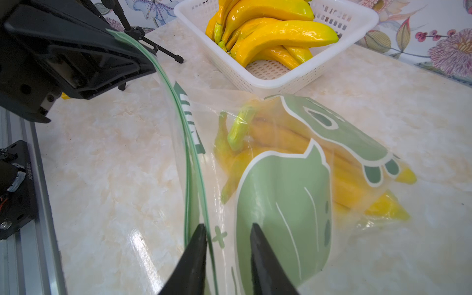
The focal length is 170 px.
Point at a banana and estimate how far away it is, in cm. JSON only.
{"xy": [295, 33], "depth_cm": 27.0}
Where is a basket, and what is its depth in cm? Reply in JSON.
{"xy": [340, 14], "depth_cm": 31.3}
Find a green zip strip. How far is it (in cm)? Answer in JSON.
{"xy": [120, 36], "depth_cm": 11.7}
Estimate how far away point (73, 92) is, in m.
0.14
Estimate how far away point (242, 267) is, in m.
0.09
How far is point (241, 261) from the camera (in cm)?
8.7
